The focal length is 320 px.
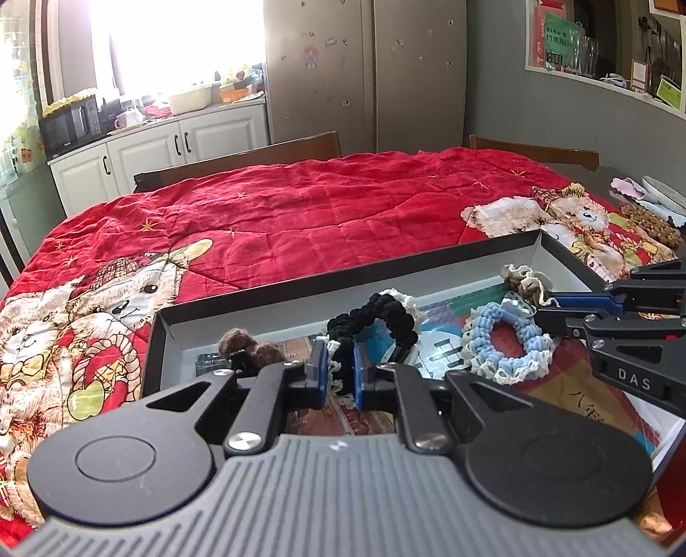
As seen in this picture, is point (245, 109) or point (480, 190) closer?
point (480, 190)

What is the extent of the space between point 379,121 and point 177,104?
1065mm

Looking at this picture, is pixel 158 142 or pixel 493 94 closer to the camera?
pixel 493 94

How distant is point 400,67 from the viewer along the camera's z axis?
1.132 metres

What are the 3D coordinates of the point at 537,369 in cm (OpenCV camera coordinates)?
(11.6, 5.7, 15.5)

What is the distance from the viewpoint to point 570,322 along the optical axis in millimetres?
155

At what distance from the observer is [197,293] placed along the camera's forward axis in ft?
0.849

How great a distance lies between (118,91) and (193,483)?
2.238 metres

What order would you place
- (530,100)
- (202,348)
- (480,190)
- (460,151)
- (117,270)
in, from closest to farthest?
(202,348)
(117,270)
(480,190)
(460,151)
(530,100)

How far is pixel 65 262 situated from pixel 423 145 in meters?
1.407

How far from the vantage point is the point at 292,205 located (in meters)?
0.379

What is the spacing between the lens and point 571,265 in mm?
218

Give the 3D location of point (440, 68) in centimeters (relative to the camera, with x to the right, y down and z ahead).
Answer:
(44.8, -91.0, 116.2)

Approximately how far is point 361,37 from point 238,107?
706mm

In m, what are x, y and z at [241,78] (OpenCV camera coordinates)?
(-0.535, -1.053, 1.445)

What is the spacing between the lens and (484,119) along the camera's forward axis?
1266 millimetres

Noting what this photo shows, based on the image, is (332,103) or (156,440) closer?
(156,440)

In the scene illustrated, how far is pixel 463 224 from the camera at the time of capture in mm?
339

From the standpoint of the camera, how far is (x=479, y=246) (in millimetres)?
238

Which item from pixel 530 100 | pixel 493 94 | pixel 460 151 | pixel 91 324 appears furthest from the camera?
pixel 493 94

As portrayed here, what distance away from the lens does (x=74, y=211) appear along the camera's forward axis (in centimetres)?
139.4

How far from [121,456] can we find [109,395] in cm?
17.8

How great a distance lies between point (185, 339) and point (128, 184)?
170.6cm
